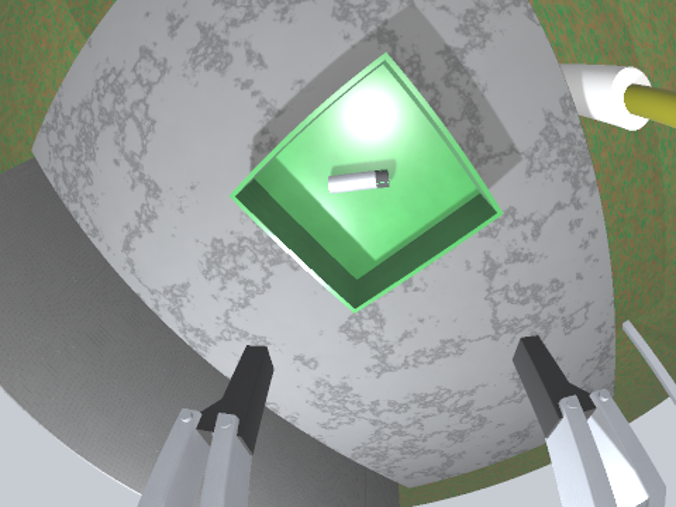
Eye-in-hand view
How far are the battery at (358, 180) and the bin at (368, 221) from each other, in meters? 0.065 meters.
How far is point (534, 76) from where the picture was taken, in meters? 0.284 meters.
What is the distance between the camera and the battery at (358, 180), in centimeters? 35.4 centimeters.
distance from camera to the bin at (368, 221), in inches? 15.8 inches.
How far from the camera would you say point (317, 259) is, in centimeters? 39.4 centimeters.
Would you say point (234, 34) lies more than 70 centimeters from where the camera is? No.
